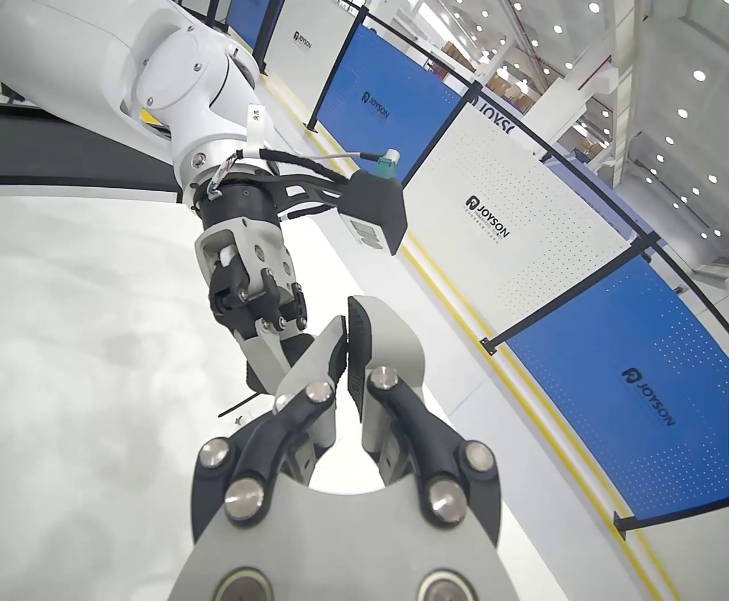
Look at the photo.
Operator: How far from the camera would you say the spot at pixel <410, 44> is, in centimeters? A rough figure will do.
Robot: 187 centimeters, roughly.
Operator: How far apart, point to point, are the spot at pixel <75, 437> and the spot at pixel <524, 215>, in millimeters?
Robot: Around 1911 millimeters.
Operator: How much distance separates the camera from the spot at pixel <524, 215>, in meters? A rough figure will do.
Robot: About 1.57 meters from the camera.
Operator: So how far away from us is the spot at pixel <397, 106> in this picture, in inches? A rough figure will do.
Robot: It's 77 inches away.
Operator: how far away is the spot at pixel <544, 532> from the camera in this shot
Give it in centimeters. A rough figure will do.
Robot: Roughly 123 centimeters from the viewpoint.
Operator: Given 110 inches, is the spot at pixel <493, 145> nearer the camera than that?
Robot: yes
